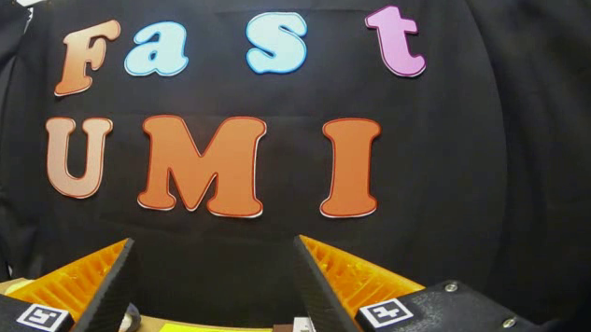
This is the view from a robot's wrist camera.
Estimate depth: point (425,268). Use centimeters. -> 85.0 cm
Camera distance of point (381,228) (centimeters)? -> 85.2 cm
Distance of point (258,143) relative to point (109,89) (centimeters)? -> 55.9 cm
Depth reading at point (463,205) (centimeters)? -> 87.2 cm
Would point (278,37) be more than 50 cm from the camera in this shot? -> yes
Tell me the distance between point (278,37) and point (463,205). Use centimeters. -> 85.6 cm
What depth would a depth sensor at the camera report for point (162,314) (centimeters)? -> 79.2 cm
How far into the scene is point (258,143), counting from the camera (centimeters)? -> 84.5 cm
